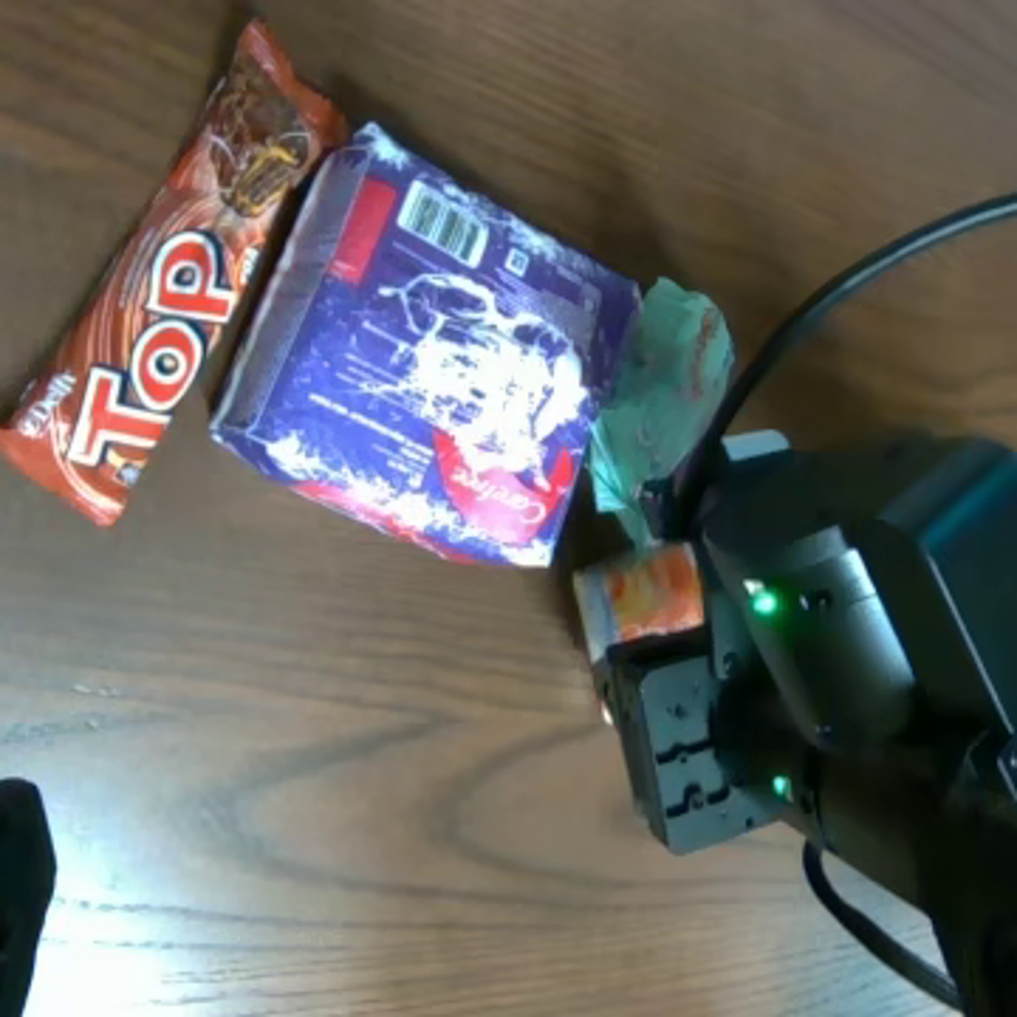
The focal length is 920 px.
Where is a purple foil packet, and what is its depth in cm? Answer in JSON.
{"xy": [430, 351], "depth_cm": 31.8}
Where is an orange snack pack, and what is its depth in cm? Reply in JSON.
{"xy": [77, 436], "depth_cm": 30.2}
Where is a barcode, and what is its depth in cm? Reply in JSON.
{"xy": [436, 221], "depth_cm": 31.7}
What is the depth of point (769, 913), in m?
0.485
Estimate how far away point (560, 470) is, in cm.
34.7
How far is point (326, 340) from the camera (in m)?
0.304
